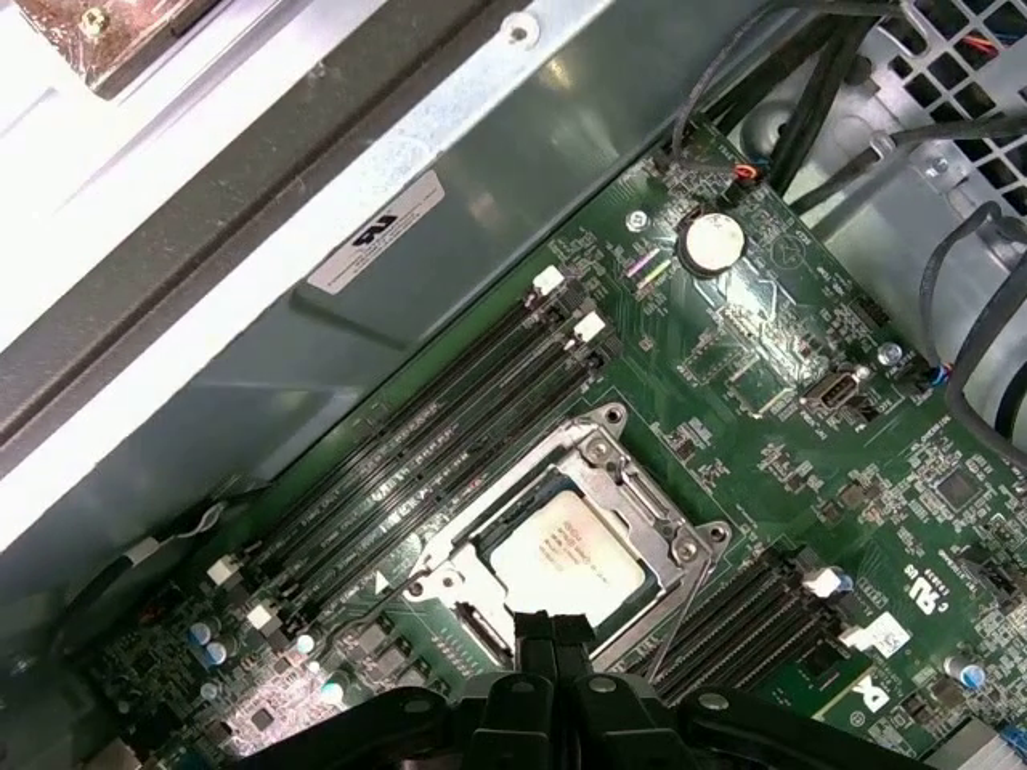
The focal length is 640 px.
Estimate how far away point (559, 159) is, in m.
0.164
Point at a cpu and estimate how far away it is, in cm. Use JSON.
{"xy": [567, 552], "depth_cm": 21.8}
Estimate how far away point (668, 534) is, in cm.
22.3
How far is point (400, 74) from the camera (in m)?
0.078
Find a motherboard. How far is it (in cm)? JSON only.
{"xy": [772, 419], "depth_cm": 22.4}
